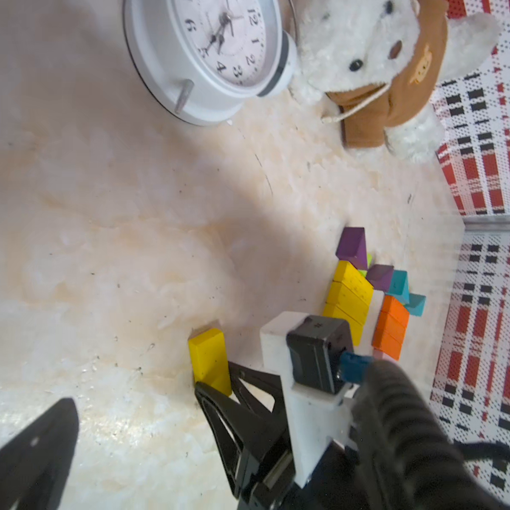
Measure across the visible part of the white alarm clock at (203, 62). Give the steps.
Real span ≈ 12.7 cm
Endpoints: (134, 62), (296, 62)
Span in the image = 296 − 134 = 162 px
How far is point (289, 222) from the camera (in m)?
0.328
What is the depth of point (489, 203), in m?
0.728
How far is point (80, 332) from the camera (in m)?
0.200
